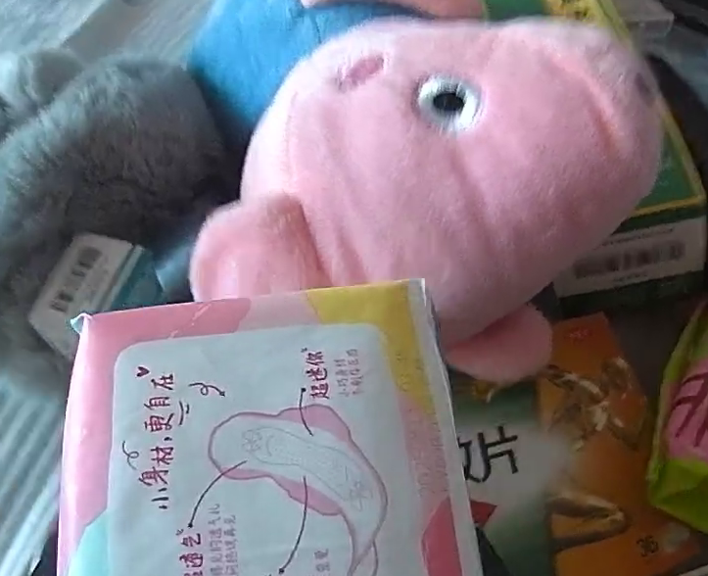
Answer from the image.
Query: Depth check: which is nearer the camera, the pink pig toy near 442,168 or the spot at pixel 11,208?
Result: pink pig toy near 442,168
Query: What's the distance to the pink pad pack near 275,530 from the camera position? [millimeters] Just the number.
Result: 82
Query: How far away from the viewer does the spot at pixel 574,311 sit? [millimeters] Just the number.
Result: 189
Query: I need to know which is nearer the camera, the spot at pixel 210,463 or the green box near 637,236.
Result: spot at pixel 210,463
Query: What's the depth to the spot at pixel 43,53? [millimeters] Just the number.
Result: 199
